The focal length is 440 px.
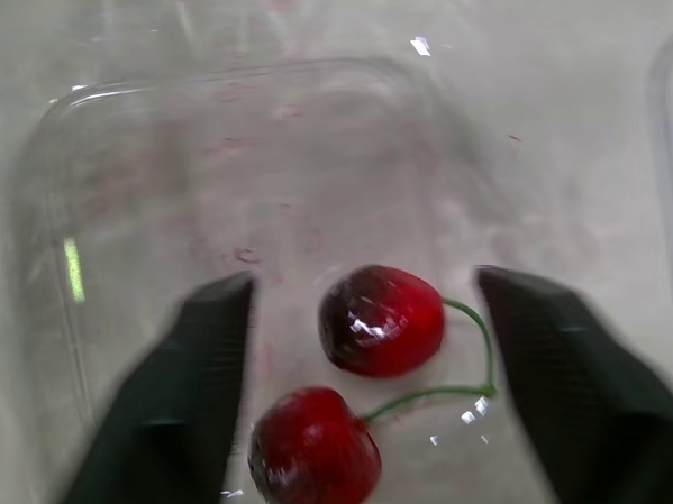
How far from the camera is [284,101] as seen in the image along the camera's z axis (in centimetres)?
13.4

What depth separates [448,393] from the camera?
0.129m

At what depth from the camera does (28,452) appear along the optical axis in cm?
11.4

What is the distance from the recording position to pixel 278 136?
0.133 meters

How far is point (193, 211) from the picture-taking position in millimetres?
128

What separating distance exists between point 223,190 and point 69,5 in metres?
0.070

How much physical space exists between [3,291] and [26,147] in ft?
0.132

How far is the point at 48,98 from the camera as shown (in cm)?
12.2

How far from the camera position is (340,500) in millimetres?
98

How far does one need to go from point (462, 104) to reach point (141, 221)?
0.106 m

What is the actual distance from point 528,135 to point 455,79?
0.030 meters

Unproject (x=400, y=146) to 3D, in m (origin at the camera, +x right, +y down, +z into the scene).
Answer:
(0.020, -0.033, 0.139)

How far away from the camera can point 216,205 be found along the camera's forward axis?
0.423 feet

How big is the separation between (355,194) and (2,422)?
115 millimetres

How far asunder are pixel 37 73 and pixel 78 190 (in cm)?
3.6

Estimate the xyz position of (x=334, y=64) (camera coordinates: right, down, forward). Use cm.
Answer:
(-0.1, -5.9, 13.7)

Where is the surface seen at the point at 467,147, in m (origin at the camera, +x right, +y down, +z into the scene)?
(0.042, -0.034, 0.142)

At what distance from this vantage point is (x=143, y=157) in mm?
126
